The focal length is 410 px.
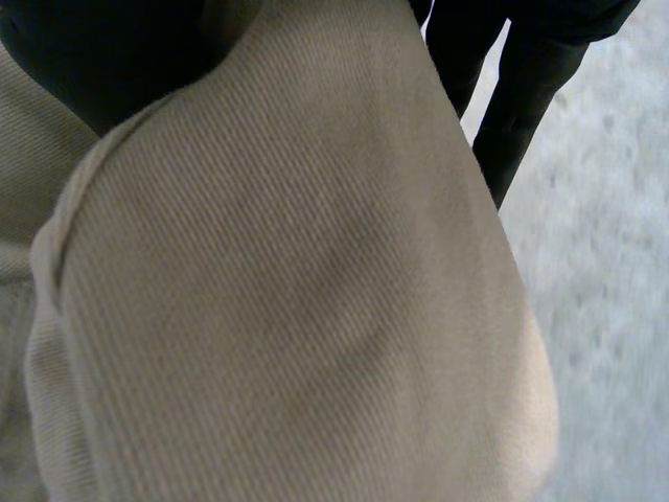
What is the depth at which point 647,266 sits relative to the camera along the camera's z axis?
0.485m

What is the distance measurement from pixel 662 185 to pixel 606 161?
0.072 m

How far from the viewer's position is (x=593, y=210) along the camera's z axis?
511 mm

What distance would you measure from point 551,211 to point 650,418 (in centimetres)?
24.6

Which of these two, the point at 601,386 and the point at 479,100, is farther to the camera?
the point at 479,100

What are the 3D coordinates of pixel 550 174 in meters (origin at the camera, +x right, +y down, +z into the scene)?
(0.284, -0.095, 0.530)

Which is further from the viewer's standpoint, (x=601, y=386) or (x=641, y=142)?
(x=641, y=142)

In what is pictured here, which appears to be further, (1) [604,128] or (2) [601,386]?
(1) [604,128]

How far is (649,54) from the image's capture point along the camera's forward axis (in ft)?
1.959

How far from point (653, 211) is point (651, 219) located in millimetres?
11

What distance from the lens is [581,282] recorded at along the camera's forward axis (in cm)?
47.8

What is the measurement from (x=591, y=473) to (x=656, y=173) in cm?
38.1

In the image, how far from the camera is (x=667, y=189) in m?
0.520

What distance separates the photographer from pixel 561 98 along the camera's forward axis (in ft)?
1.881

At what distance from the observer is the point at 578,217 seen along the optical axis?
50.8cm

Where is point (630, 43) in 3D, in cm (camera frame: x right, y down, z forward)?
(44.5, -30.3, 60.6)

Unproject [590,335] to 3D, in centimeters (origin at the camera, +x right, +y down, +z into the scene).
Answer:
(29.0, 9.8, 45.7)

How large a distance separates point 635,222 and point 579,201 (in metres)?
0.069

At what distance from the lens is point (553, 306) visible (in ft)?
1.536

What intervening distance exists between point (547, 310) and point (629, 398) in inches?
4.68

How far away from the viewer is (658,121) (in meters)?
0.558
